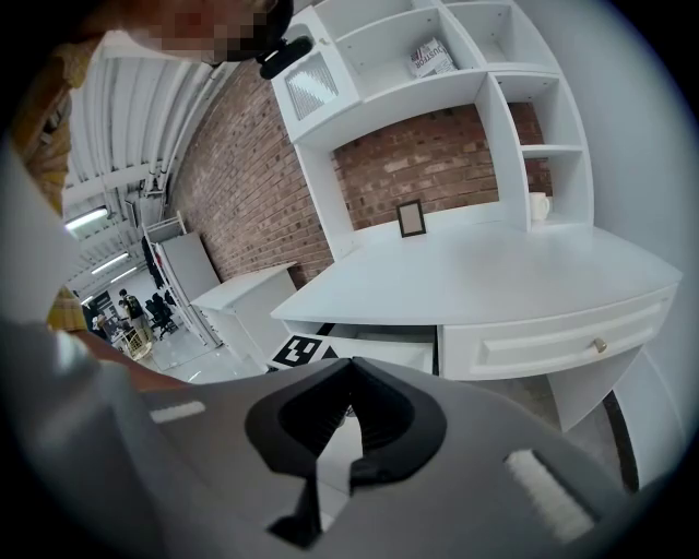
Please tell me the depth of the open drawer at pixel <382, 352> as seen from the camera. Use centimetres.
34.4 centimetres from the camera.
Please tell me the depth of the point at <218, 372> as seen from the camera. Use centimetres.
136.9 centimetres from the camera.
Please tell me the depth of the point at <439, 273> as seen from the camera. Use centimetres.
32.6 centimetres from the camera.
Please tell me the depth of the point at <455, 281> as seen from the camera. Use centimetres.
27.9 centimetres from the camera.
Please tell me the depth of the point at <241, 372> as seen from the camera. Use centimetres.
131.2 centimetres from the camera.
Please tell me the depth of the point at <383, 213> as seen from the camera. Use centimetres.
80.3 centimetres from the camera.
I'd like the distance from the camera to the point at <475, 348>. Use centimetres.
20.8 centimetres.
Please give distance of the open drawer at pixel <382, 352> from the point at <383, 213>. Use centimetres.
68.2 centimetres or so.
